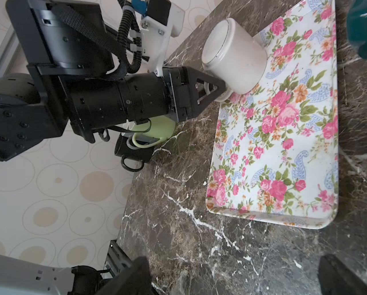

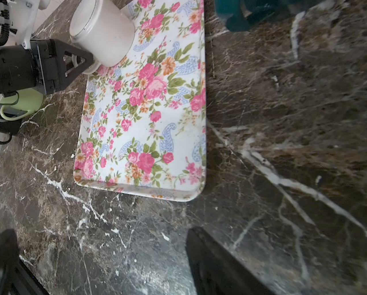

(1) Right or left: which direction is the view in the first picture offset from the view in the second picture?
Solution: Left
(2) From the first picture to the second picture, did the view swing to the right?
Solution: Yes
